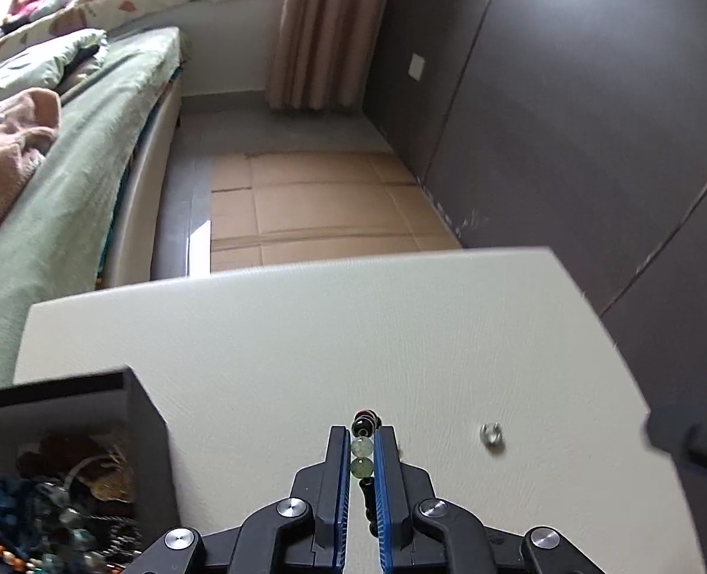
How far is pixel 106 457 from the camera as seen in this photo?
0.12m

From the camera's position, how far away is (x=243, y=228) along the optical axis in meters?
0.93

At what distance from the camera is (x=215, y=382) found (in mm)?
177

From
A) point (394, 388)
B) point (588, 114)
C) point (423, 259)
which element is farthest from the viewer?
point (588, 114)

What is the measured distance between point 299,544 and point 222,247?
0.88 metres

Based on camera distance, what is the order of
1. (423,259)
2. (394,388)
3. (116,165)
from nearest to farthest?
(394,388), (423,259), (116,165)

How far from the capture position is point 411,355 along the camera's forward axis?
8.27 inches

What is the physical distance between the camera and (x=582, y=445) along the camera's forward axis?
0.602ft

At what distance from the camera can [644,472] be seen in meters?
0.17

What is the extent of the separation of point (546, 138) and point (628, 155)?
214mm

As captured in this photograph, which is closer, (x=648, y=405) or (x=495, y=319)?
(x=495, y=319)

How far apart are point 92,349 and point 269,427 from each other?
0.12 metres

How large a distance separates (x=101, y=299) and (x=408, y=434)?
208mm

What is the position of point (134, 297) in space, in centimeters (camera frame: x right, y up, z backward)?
(-14.0, -0.2, -20.2)

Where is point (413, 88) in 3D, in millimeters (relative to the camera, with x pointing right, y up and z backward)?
(208, 730, -1165)

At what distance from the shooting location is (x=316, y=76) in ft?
4.32

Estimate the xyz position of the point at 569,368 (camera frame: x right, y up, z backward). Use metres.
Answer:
(0.155, -0.054, -0.223)

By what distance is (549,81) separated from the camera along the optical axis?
0.62 m

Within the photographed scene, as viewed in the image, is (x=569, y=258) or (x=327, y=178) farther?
(x=327, y=178)

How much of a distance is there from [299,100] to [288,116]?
99 millimetres

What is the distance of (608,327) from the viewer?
56.6 cm

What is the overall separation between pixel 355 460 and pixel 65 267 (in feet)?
1.04
